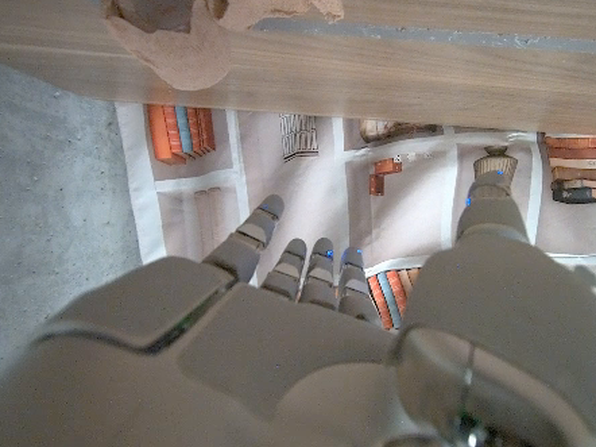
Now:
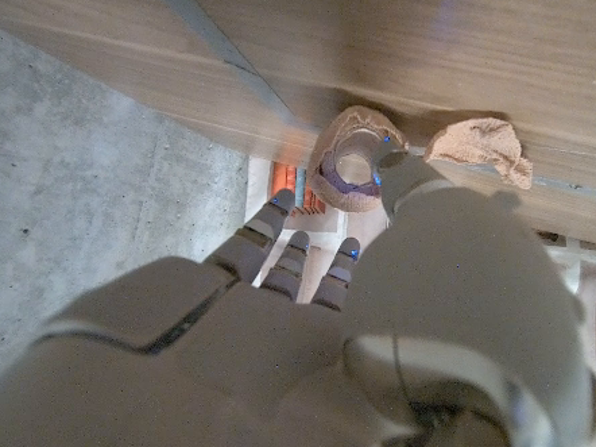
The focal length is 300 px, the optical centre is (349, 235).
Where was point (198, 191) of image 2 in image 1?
[56, 149]
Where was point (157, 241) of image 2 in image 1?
[11, 209]
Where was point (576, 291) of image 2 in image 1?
[458, 172]
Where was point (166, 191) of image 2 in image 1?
[5, 148]
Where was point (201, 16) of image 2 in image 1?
out of view
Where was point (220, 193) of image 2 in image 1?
[90, 152]
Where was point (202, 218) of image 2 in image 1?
[73, 181]
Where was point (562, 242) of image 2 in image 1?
[441, 131]
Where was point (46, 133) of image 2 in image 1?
out of view
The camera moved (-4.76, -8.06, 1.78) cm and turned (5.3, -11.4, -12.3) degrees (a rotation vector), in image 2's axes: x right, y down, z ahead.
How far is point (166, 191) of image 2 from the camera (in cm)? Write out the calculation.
Match in image 1: (5, 148)
Lens distortion: small, but non-square pixels can throw off triangulation
Depth by eye ≈ 43.7 cm
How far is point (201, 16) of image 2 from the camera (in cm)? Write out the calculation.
Match in image 1: out of view, so can't triangulate
Depth by eye ≈ 13.7 cm
